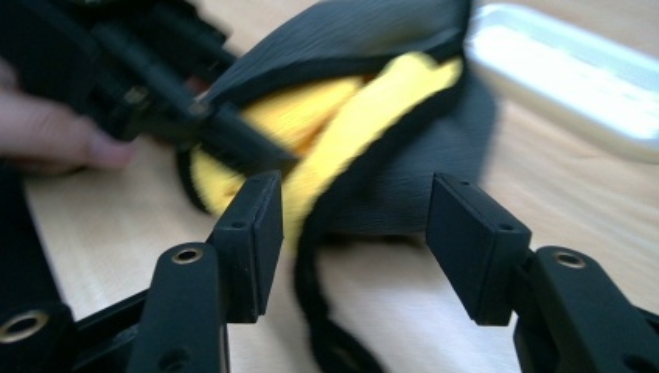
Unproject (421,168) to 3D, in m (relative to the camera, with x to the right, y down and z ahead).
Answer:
(0.039, -0.007, 0.142)

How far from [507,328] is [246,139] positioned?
0.439 ft

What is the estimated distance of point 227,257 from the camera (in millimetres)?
74

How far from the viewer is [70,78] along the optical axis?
0.11m

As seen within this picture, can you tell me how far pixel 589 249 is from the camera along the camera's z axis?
0.533 feet

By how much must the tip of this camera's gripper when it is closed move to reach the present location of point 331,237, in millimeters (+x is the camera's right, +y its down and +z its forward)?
(-7, 18, 54)

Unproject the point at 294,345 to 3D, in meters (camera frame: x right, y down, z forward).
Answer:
(-0.014, 0.066, 0.139)

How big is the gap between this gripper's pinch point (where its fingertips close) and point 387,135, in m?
0.04

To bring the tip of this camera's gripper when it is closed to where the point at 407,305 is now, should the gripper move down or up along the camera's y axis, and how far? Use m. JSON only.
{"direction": "down", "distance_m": 0.045}

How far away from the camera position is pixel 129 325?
0.07m

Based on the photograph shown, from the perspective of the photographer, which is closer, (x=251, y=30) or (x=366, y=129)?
(x=366, y=129)

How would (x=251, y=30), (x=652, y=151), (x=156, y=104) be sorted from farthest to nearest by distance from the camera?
(x=251, y=30), (x=652, y=151), (x=156, y=104)

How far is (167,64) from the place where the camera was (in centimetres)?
16.7

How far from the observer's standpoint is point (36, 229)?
16.7cm

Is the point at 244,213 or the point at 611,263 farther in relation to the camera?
the point at 611,263

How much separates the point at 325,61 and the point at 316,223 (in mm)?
72

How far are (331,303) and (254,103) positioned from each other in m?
0.10

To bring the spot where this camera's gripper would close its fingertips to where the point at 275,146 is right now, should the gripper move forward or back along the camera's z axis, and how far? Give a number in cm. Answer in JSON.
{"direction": "forward", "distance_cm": 2.5}

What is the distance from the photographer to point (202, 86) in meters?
0.18

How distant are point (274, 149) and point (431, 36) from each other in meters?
0.09

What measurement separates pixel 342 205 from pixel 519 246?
0.256 feet

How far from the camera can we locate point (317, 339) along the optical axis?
5.41 inches

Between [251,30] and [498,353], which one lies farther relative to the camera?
[251,30]

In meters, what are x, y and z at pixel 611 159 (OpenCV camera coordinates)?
(0.168, -0.016, 0.199)

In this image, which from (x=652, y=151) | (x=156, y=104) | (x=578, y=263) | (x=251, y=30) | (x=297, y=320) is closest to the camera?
(x=578, y=263)

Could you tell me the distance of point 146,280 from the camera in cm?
15.2
